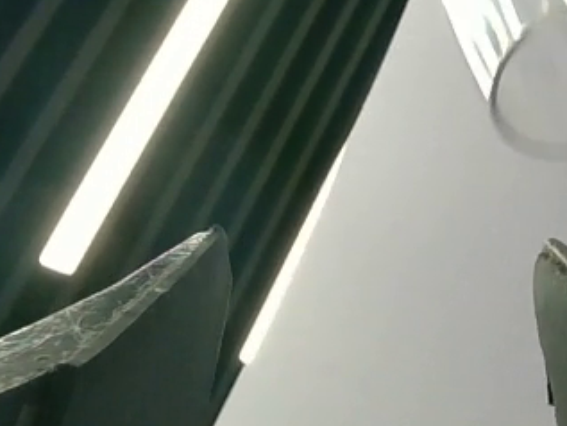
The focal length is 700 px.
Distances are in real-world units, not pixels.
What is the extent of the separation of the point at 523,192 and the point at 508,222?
0.037 meters

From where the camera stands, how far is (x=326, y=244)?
0.844 metres

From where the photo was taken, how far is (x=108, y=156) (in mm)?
2118

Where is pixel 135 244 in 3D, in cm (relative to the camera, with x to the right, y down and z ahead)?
(-45.2, 9.4, 227.8)

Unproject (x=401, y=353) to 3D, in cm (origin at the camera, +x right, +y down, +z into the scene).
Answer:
(12.4, 14.5, 73.0)

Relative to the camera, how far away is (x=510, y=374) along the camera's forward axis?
651 mm

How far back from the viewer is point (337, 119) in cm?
277.6

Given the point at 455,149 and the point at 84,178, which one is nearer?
the point at 455,149

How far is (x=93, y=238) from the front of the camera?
216.7 centimetres

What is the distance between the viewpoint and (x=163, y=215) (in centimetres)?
232.5

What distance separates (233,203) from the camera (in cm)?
251.9

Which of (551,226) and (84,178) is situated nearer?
(551,226)

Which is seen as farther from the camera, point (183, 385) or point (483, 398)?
point (483, 398)

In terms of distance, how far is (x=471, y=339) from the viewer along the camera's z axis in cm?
68.9

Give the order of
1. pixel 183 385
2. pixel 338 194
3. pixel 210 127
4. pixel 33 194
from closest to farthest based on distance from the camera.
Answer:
pixel 183 385
pixel 338 194
pixel 33 194
pixel 210 127

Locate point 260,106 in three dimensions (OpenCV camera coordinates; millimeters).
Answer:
(-76, -373, 2471)

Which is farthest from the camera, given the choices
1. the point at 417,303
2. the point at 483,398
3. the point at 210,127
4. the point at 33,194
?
the point at 210,127

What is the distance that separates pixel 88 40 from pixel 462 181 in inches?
57.91

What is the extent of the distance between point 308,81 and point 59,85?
3.133ft

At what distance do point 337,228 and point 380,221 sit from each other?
0.193 feet

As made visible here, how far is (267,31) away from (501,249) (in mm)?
1835

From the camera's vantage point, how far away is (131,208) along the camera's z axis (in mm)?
2228

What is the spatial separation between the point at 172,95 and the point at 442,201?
1.570 m
